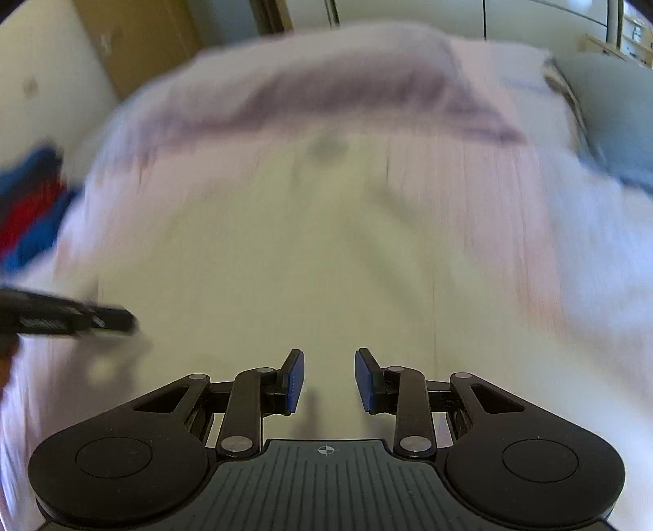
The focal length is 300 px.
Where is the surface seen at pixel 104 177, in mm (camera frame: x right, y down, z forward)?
(-432, -216, 476)

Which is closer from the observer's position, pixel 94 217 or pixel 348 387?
pixel 348 387

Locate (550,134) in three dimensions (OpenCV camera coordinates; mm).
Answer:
(302, -195, 270)

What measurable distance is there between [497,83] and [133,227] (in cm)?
54.4

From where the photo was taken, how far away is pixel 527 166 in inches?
9.98

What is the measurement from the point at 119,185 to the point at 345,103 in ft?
1.303

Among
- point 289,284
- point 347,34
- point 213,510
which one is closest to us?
point 213,510

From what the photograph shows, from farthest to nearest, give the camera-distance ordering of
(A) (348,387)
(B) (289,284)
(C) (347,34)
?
(C) (347,34) > (B) (289,284) > (A) (348,387)

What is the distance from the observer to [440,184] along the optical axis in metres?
0.262

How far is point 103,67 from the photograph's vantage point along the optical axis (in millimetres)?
1117

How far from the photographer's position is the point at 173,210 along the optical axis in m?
0.334

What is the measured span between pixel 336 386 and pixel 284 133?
1.091 feet

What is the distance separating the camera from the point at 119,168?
47.6cm

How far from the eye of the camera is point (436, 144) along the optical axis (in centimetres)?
29.5

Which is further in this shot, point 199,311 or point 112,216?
point 112,216

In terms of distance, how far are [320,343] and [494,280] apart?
0.137m

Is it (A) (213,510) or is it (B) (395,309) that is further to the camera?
(B) (395,309)

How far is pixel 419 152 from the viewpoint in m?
0.291

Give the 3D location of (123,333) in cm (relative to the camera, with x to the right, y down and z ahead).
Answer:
(-18.0, 4.6, 23.7)

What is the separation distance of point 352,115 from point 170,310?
12.74 inches

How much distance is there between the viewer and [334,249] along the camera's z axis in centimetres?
24.4

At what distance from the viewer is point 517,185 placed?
0.243m

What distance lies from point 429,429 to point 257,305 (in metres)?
0.184
